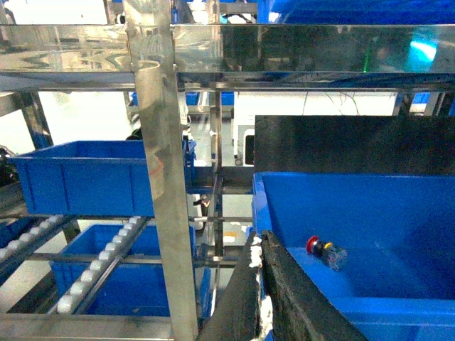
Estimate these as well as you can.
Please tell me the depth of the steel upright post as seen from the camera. 11.8 inches.
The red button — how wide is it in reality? 1.5 inches.
